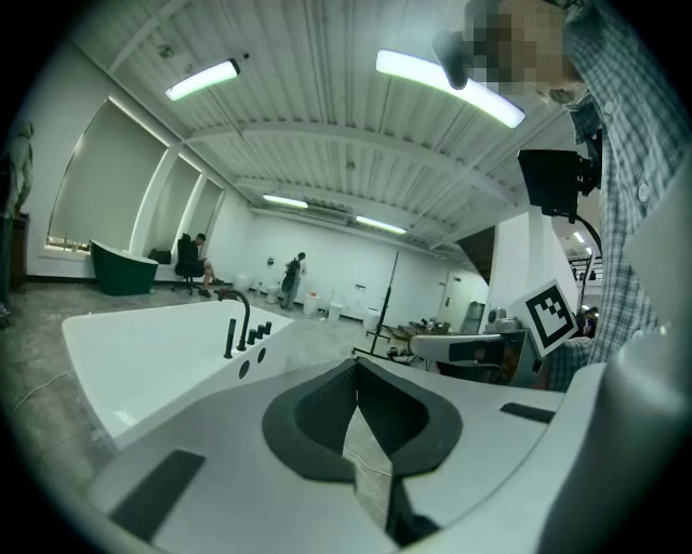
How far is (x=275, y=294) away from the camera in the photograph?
4.22 meters

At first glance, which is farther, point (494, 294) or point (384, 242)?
point (384, 242)

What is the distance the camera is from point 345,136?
1.62m

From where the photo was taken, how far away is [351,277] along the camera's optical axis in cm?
480.7

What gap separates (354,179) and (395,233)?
7.701ft

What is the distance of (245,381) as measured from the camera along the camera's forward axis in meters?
0.75

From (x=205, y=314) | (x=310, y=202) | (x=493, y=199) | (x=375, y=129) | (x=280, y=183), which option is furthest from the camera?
(x=310, y=202)

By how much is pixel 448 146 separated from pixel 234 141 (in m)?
3.38

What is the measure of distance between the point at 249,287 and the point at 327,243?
9.141 ft

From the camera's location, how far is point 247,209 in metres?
4.40

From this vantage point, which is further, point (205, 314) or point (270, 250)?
point (270, 250)

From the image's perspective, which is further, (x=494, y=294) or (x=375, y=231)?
(x=375, y=231)

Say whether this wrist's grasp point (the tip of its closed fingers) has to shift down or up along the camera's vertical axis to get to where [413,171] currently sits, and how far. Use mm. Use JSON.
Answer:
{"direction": "up", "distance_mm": 1642}

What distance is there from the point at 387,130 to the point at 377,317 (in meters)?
3.95

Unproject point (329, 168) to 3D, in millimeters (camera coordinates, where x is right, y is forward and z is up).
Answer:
(-384, 2598, 1917)

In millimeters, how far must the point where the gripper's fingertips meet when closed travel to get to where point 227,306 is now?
1828

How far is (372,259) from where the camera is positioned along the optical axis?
4.83 metres

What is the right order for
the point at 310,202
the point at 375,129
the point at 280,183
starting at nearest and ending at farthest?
the point at 375,129 → the point at 280,183 → the point at 310,202

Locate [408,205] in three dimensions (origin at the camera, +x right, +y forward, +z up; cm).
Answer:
(119.6, 316.2, 147.8)

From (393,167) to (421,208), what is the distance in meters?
1.25

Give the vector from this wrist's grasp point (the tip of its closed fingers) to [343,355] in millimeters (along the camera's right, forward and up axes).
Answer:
(-123, 2242, -1165)

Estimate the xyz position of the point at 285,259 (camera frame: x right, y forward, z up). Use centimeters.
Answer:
(-197.6, 478.4, 50.8)

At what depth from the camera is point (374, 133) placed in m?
1.62

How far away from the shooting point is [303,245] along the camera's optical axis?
4.80m

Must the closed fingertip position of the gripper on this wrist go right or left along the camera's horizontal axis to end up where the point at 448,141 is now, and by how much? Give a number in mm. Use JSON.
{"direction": "right", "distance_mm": 1118}

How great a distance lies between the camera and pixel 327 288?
4781 mm

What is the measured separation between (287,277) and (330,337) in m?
1.98
